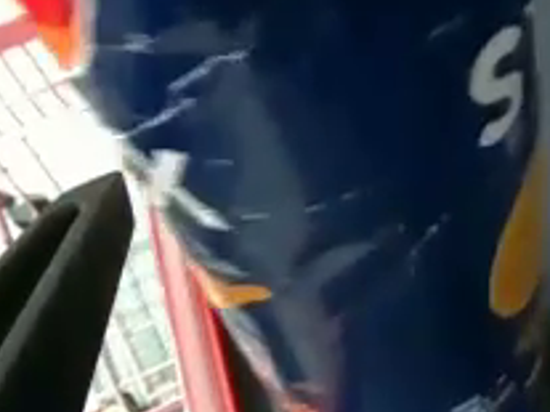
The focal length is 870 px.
Which has the lower depth value, the point at x=500, y=277 or the point at x=423, y=54?
Answer:
the point at x=423, y=54
How far is the point at x=301, y=195 from where the picture was taken? No need to be exact.
Answer:
about 0.12 m
From the camera's point of view, how much farther is the point at x=471, y=285 than the point at x=370, y=142? No need to be exact.
Answer:
about 0.03 m
How far is it from the point at x=301, y=195 over to the point at x=471, y=285? No need to be exact.
Answer:
about 0.04 m
